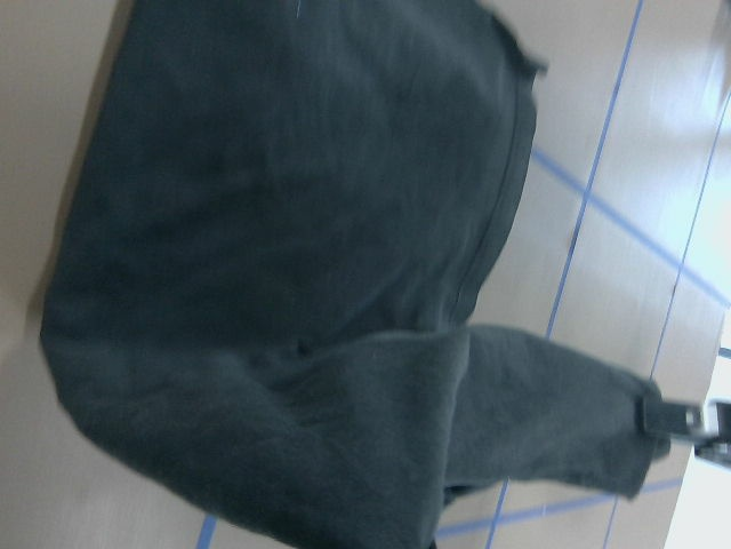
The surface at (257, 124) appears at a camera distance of 32.6 cm.
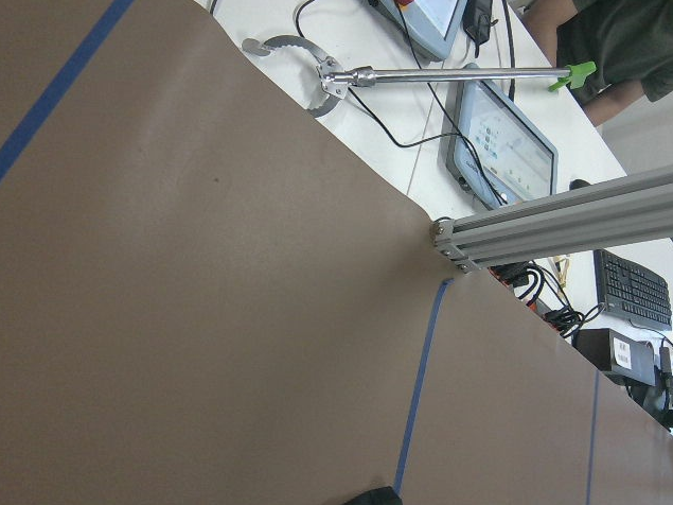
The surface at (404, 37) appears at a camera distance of 76.1 cm.
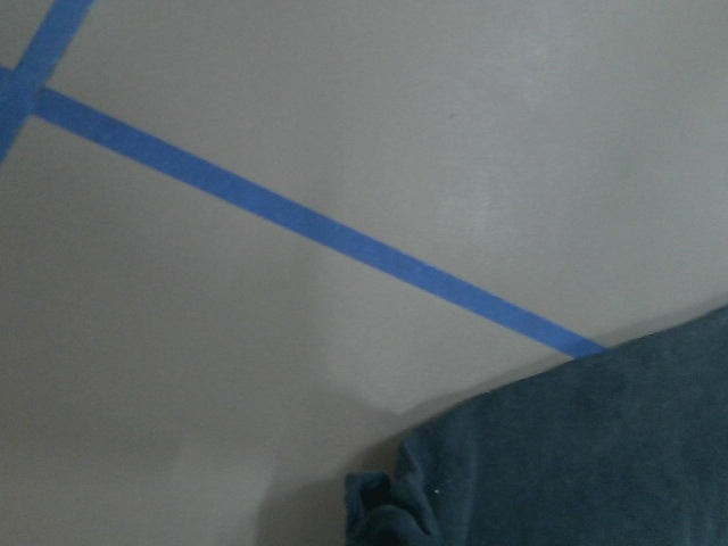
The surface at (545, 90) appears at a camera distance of 23.3 cm.
